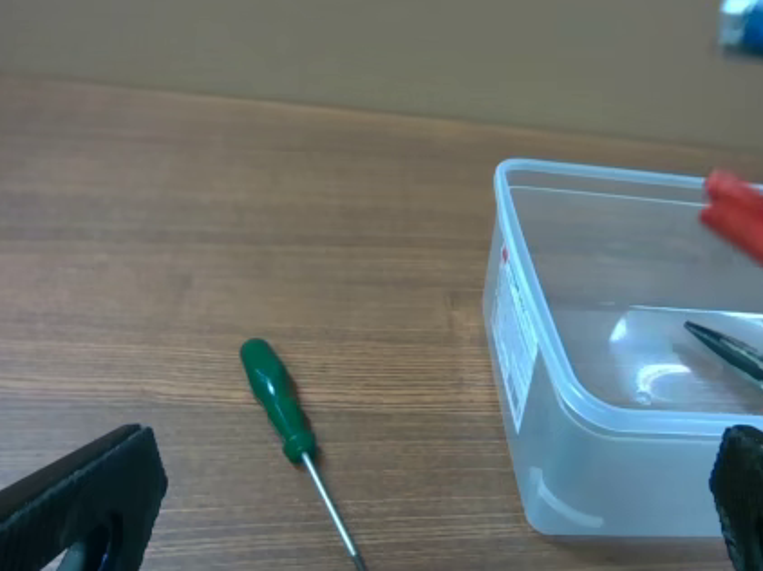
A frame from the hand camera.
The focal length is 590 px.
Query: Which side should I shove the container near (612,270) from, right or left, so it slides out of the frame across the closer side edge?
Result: left
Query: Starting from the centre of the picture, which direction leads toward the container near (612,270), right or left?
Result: right
